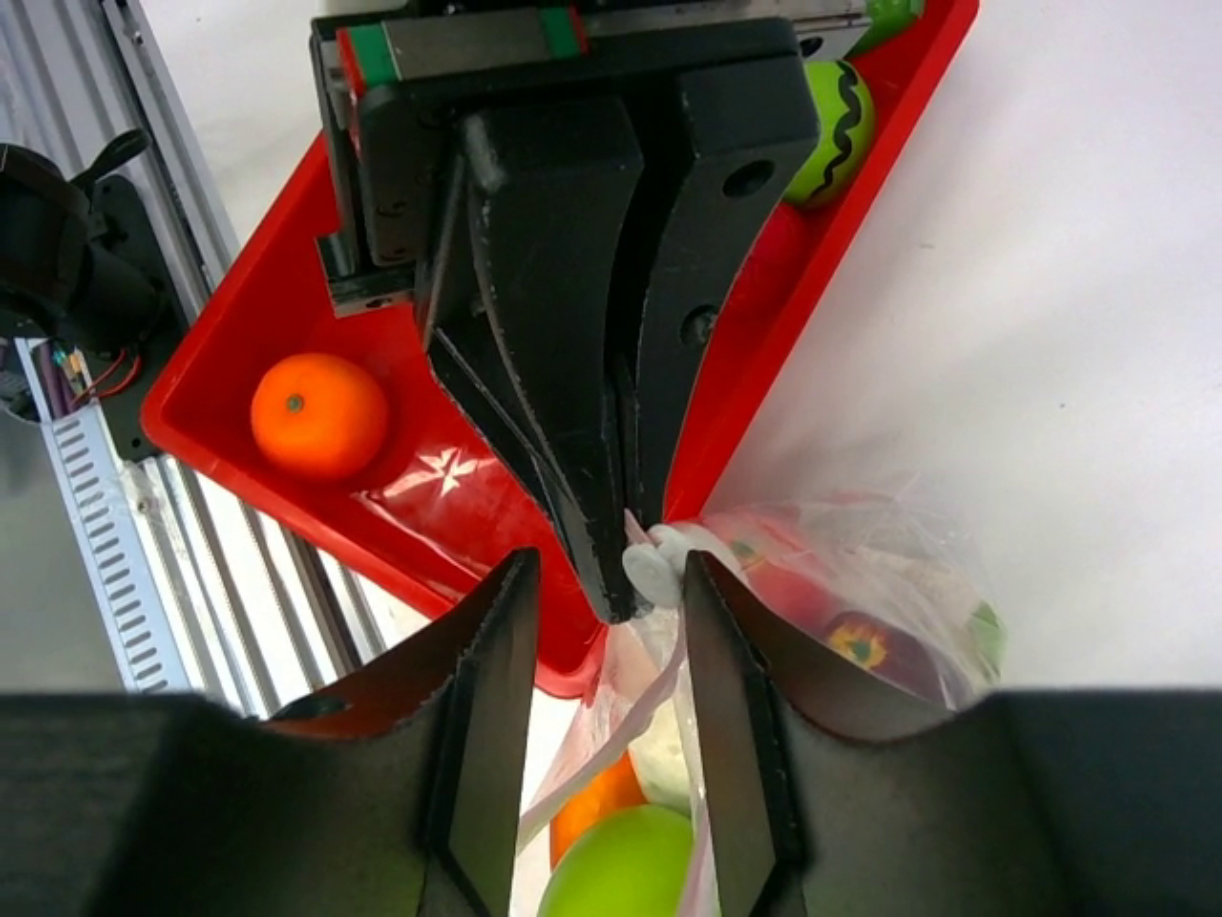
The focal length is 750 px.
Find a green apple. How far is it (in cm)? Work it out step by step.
Location: (625, 870)
Opposite edges: (562, 860), (688, 860)
Span in pixels = 688 - 562 = 126 px
True span ~ 4.2 cm
Depth = focal length * true span / span in pixels = 750 * 4.2 / 126 = 25.0 cm
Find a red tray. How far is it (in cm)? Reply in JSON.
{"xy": [440, 511], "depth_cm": 45.1}
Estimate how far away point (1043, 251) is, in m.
0.44
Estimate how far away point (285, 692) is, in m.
0.45
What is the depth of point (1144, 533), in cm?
41.1
